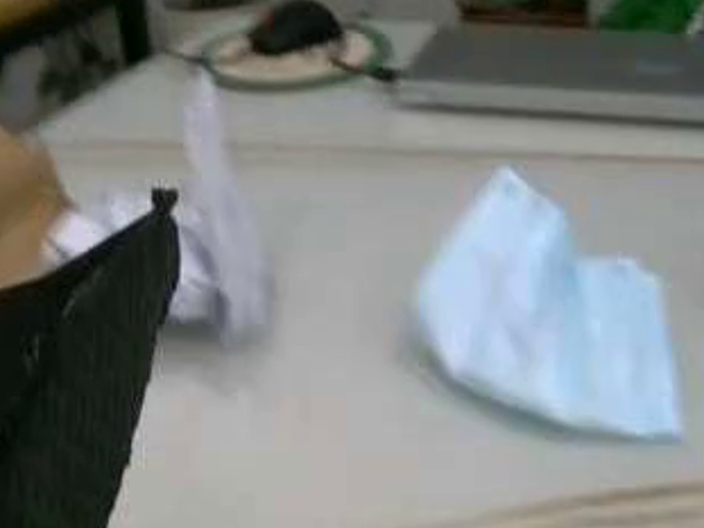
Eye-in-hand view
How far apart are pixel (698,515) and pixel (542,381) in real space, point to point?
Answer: 7.9 centimetres.
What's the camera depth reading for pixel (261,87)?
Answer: 74.1 centimetres.
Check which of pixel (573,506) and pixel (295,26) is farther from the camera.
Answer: Pixel (295,26).
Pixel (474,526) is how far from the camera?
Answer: 30.4 centimetres.
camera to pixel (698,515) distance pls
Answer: 29.7 centimetres.
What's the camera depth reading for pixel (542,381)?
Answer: 34.1 centimetres.
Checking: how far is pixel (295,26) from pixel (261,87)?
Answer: 8.6 centimetres.
